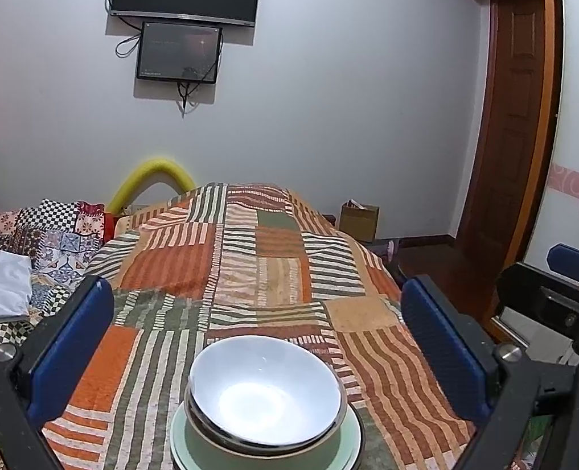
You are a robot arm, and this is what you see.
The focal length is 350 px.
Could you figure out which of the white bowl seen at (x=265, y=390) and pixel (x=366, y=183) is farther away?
pixel (x=366, y=183)
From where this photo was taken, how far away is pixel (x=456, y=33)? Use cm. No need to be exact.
194
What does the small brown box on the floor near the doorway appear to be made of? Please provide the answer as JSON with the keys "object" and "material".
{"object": "small brown box", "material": "cardboard"}
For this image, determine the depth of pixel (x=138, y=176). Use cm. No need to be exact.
164
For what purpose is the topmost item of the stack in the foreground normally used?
It is normally used for holding or serving food.
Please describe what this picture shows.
The picture shows a stack of dishes topped by a white bowl on a striped, patchwork-patterned fabric, with gripper fingers at the sides and a room with a pale wall, wall-mounted screens and an open brown door behind.
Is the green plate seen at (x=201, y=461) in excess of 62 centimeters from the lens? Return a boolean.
False
